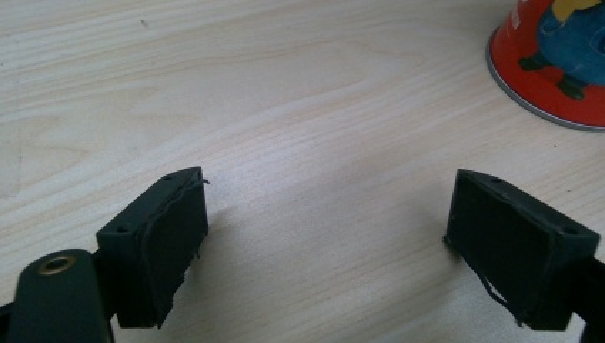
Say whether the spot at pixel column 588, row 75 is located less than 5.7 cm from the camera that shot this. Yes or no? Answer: No
